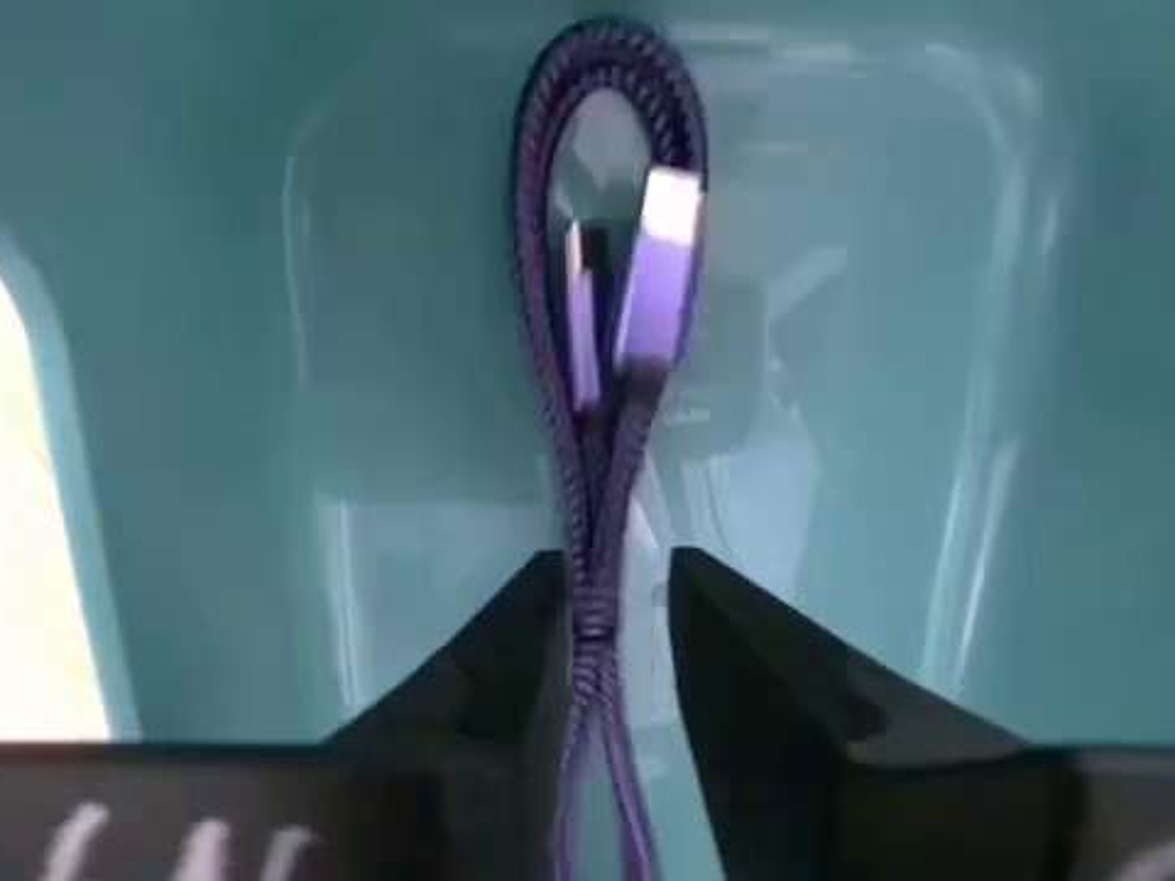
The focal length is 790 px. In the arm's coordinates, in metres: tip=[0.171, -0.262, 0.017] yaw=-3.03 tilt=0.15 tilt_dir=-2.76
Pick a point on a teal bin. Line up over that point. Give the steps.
Teal bin: at (987, 431)
Spot straight below the gripper: (603, 565)
Offset right in the image: about 0.068 m
Offset up in the image: about 0.014 m
Image right, in the arm's axes = (cos(yaw), sin(yaw)) = (cos(-3.03), sin(-3.03)) = (-0.994, -0.111)
Image up, in the arm's axes = (-sin(yaw), cos(yaw)) = (0.111, -0.994)
Move = offset right * image right + offset up * image up = 0.068 * (-0.994, -0.111) + 0.014 * (0.111, -0.994) = (-0.066, -0.021) m
Target = tip + move = (0.171, -0.262) + (-0.066, -0.021) = (0.105, -0.283) m
Distance to move = sqrt((-0.066)^2 + (-0.021)^2) = 0.069 m
Lined up already (within 0.02 m)? 0.069 >= 0.02, so no
